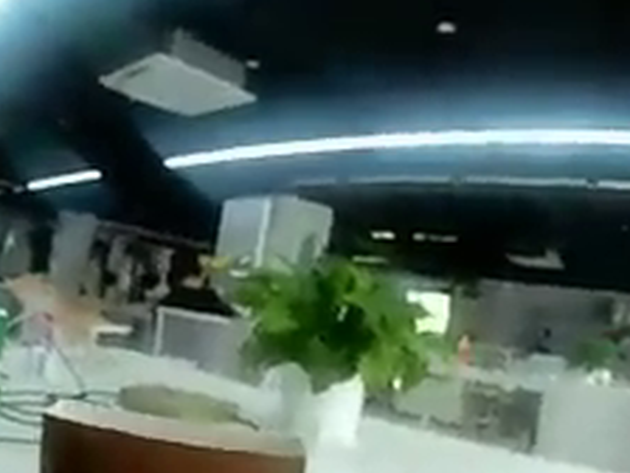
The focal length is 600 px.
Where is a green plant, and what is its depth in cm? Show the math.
Position in the image: (333, 319)
Edge pixels: (252, 319), (418, 326)
Apparent size = sqrt((418 - 252)^2 + (326 - 319)^2) = 166 px
Real size ≈ 26.4 cm
Distance from the camera = focal length * real size / apparent size = 600 * 26.4 / 166 = 95.4 cm
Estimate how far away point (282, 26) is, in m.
3.226
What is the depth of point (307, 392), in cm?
97.9
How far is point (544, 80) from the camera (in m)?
3.441
